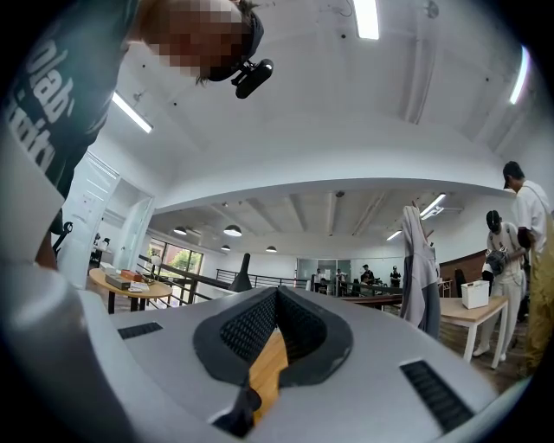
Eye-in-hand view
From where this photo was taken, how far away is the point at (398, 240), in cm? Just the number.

445

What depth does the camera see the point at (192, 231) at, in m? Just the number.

4.95

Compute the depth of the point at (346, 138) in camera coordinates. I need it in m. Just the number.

1.46

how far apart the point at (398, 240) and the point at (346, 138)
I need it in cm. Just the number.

557

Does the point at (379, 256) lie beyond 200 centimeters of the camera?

yes

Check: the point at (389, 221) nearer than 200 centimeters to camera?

no

